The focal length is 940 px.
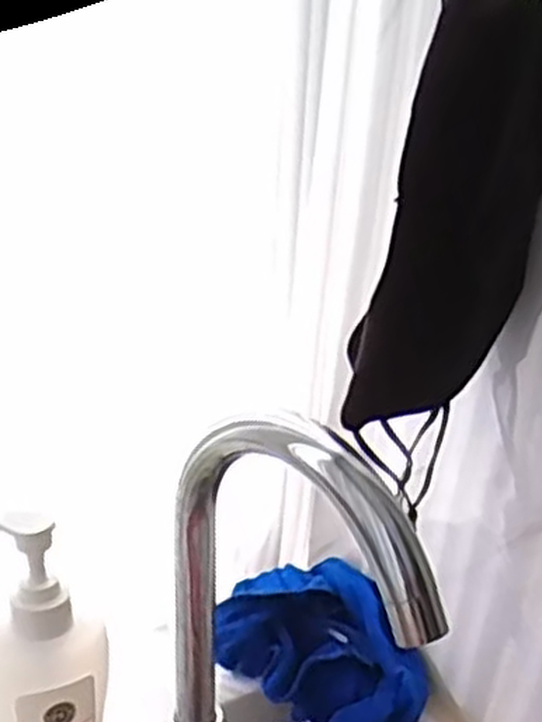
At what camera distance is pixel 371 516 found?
0.383 meters

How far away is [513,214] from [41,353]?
12.93 inches

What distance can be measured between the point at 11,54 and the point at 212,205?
0.478 ft

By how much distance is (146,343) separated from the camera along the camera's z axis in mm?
653

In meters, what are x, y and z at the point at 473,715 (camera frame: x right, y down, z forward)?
(0.136, 0.238, 0.605)

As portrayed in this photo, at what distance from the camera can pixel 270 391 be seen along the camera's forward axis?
66.1 cm

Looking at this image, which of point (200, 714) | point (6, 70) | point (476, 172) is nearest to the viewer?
point (476, 172)

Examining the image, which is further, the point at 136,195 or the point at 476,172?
the point at 136,195

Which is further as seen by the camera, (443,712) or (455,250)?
(443,712)

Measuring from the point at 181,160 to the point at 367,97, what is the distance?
12.3 centimetres

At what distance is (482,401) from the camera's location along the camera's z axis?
566 mm

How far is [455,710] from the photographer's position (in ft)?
2.032

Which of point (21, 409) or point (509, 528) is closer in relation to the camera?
point (509, 528)

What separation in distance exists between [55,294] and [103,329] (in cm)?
3.8

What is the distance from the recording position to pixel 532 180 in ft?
1.594

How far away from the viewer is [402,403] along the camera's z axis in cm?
50.2

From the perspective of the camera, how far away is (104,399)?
662 millimetres

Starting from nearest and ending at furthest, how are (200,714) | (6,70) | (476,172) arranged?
1. (476,172)
2. (200,714)
3. (6,70)

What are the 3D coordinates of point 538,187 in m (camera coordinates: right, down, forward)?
(0.137, -0.088, 0.489)

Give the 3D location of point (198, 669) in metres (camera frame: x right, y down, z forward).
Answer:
(-0.042, 0.178, 0.532)

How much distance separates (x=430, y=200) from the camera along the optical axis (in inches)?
18.87

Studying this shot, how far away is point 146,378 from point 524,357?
10.43 inches

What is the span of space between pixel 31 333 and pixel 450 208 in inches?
11.95
